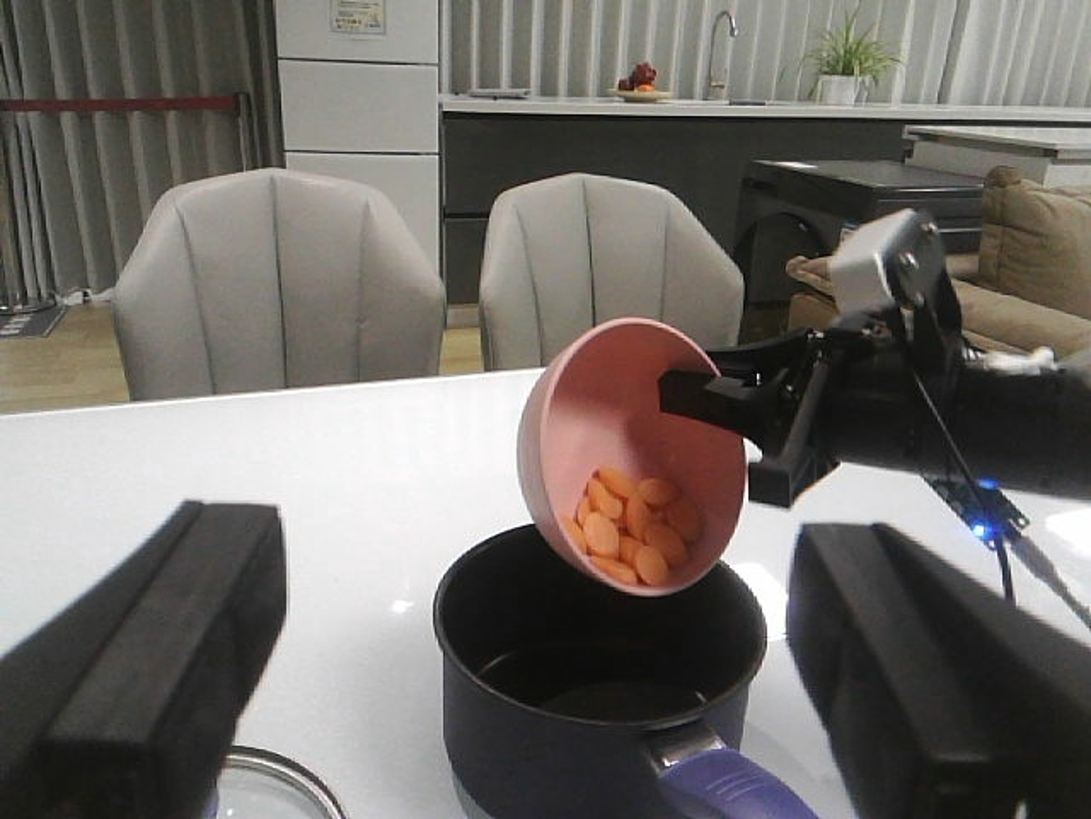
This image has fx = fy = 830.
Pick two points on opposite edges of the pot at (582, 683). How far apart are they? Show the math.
Physical size ~ 14.6 cm
Edge pixels: (444, 672), (754, 672)
Size in pixels = 754 - 444 = 310 px
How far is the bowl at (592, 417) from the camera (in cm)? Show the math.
Physical size ~ 13.0 cm
Edge pixels: (583, 334), (678, 590)
Size in pixels = sqrt((678 - 583)**2 + (590 - 334)**2) = 273 px
Depth = focal length * physical size / size in pixels = 830 * 13.0 / 273 = 39.5 cm
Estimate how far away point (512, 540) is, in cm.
49.7
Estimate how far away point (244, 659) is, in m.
0.09
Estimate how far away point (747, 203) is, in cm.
249.4
